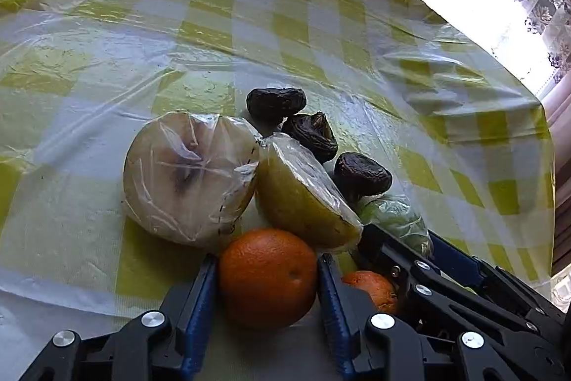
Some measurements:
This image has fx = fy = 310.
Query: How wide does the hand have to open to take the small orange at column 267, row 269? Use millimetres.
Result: 36
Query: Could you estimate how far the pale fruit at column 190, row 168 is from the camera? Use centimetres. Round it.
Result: 12
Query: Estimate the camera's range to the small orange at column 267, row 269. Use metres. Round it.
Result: 0.11
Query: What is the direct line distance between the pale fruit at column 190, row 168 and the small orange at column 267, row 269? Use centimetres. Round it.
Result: 5
